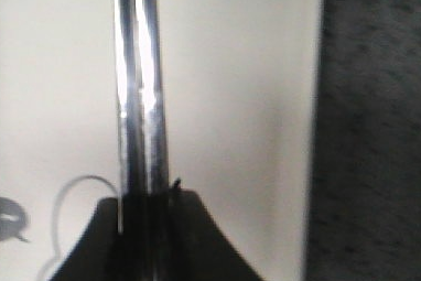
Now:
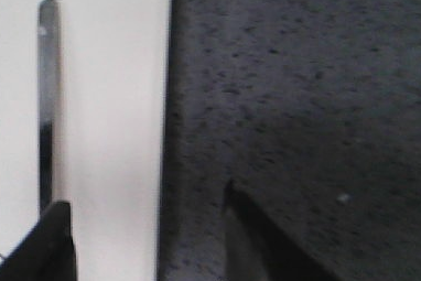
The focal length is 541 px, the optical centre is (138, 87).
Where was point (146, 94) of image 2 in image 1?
[292, 2]
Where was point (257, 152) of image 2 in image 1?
out of view
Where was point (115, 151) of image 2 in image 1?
[245, 70]
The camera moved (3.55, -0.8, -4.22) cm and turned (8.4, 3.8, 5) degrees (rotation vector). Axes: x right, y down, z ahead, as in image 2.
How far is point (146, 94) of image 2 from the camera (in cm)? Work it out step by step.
In image 1: (292, 2)
Lens distortion: small
With the camera's turn undone = (292, 2) rotated by (-8.4, -3.8, -5) degrees = (248, 72)
Shift in x = 248 - 146 = 102 px
Pixels from centre = 248 - 138 = 110 px
Depth = (focal length · move right - pixels from centre · move ahead) / shift = (541 · 3.55 - 110 · (-4.22)) / 102 = (1920.55 - (-464.2)) / 102 = 2384.75 / 102 = 23.4 cm
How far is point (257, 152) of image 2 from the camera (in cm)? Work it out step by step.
In image 1: out of view, so can't triangulate
Depth ≈ 22.7 cm
